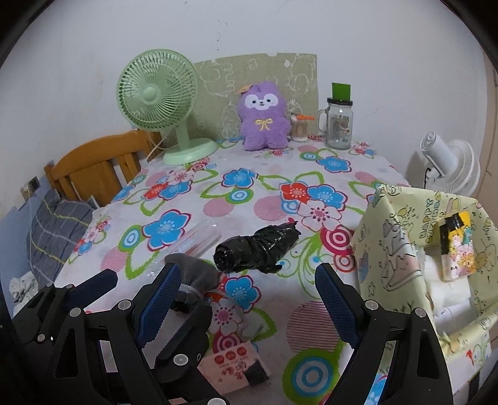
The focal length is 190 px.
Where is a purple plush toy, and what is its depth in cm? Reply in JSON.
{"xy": [263, 117], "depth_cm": 45.8}
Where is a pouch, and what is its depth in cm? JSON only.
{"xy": [193, 274], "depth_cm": 17.8}
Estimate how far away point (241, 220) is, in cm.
28.6
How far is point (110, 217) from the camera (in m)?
0.335
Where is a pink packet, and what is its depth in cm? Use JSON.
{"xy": [230, 364], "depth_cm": 12.6}
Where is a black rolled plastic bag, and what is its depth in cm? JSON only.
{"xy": [258, 246], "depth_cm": 19.8}
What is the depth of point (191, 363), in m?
0.062
